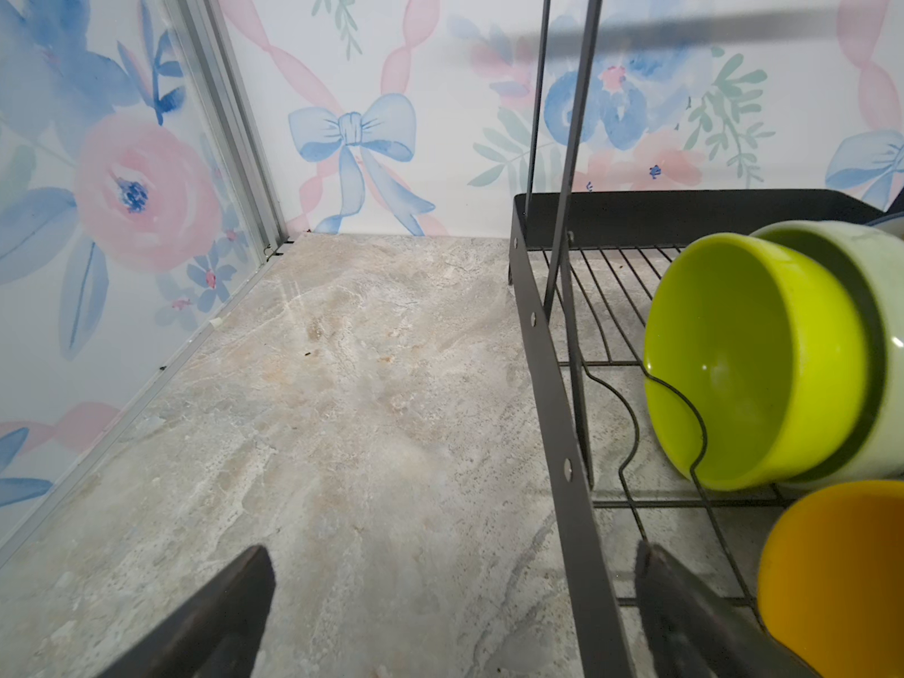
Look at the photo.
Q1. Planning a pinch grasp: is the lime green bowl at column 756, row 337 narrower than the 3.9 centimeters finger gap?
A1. No.

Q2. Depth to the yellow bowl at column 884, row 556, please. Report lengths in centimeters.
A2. Its depth is about 10.9 centimeters.

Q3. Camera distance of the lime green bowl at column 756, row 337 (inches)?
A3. That's 7.1 inches.

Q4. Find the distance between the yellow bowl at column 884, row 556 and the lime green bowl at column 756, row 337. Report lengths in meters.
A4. 0.096 meters or so.

